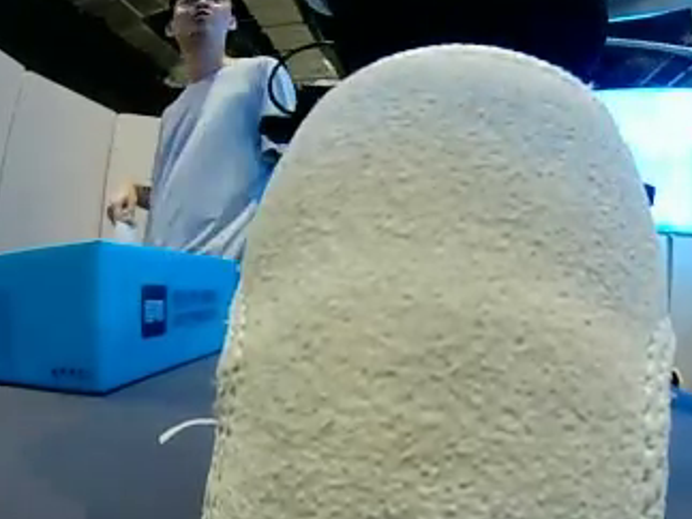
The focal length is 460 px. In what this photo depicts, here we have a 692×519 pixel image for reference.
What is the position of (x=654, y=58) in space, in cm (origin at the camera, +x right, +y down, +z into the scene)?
(252.7, -198.1, 306.4)

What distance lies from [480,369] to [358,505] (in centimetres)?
1.9

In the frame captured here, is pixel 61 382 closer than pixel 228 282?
Yes

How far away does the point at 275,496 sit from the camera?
0.045 meters

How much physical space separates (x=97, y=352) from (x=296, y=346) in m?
0.400

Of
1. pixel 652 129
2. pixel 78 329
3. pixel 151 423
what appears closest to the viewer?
pixel 151 423

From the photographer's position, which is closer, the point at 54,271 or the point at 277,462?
the point at 277,462

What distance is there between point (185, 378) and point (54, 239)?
80.33 inches

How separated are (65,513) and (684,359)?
246.6 cm

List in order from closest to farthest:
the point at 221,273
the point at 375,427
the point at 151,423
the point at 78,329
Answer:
the point at 375,427 → the point at 151,423 → the point at 78,329 → the point at 221,273

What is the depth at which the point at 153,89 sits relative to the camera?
14.810ft

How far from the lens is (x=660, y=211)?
1.465 meters

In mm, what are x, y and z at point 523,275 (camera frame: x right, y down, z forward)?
(19, 1, 46)

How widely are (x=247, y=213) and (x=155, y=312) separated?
0.598 meters

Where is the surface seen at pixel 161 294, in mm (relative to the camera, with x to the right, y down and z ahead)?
(-212, 31, 492)

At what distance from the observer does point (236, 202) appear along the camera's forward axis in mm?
1046

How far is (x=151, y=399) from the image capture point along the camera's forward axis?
0.365 metres

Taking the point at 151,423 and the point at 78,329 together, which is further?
the point at 78,329

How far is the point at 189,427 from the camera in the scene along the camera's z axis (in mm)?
292

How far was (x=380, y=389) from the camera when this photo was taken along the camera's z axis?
45 mm

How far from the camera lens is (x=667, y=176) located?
4.758 ft

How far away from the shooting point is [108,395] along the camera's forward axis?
366mm

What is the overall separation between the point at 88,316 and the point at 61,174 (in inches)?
83.12
